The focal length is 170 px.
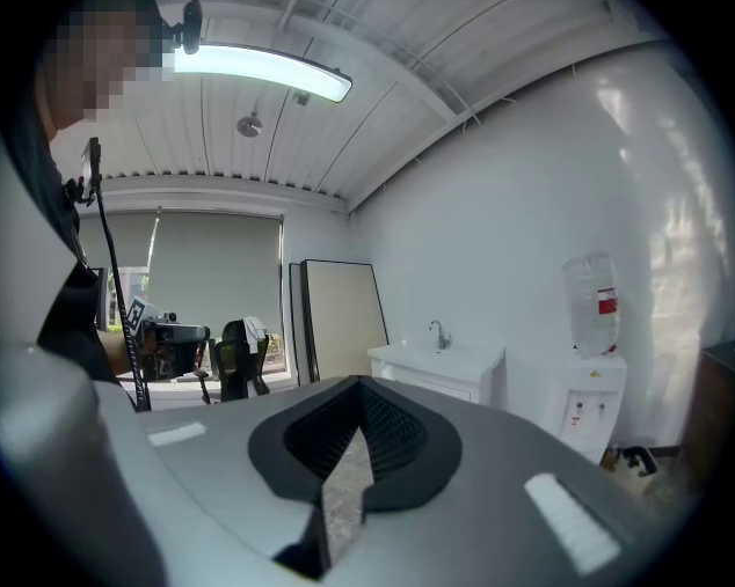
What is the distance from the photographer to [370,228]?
2.38 m

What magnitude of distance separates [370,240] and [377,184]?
0.75 meters

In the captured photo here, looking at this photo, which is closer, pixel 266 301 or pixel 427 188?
pixel 427 188

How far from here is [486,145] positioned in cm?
102.4

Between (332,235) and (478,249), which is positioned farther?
(332,235)

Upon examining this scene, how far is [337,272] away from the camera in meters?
2.05

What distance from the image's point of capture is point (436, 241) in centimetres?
155.3

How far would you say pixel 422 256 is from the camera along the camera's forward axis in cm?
169.4

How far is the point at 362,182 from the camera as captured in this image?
7.118 feet

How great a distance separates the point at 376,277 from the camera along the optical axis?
2.30m

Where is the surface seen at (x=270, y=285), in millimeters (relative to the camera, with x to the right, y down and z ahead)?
(-1277, -101, 2126)

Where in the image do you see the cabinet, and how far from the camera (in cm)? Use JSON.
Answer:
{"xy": [437, 372], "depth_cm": 100.8}

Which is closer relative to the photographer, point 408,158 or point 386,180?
point 408,158

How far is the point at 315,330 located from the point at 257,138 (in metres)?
2.07

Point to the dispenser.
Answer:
(591, 387)

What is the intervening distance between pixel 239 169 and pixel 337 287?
1.92 meters

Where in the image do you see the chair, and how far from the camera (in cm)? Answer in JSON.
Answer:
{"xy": [242, 354], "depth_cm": 116.8}

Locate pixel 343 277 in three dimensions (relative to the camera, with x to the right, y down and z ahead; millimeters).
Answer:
(-285, -195, 2069)

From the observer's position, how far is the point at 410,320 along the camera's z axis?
1.83 metres

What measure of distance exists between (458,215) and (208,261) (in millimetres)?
2801
